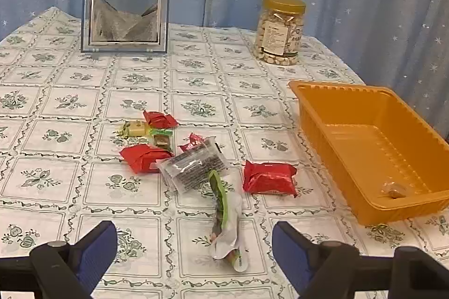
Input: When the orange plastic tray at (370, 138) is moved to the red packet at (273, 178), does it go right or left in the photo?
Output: left
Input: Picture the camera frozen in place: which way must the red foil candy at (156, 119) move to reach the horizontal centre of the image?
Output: right
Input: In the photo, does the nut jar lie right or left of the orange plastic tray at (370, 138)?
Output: left
